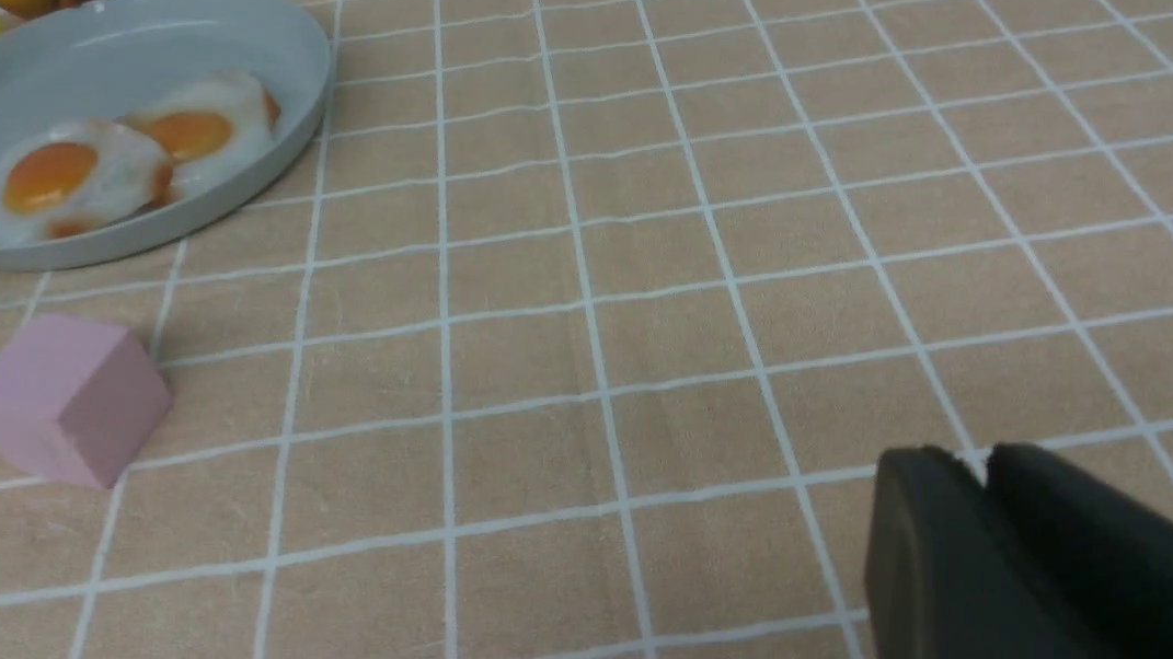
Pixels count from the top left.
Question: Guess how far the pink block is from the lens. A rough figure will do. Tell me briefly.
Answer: It's roughly 270 mm from the lens.

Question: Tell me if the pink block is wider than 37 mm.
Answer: Yes.

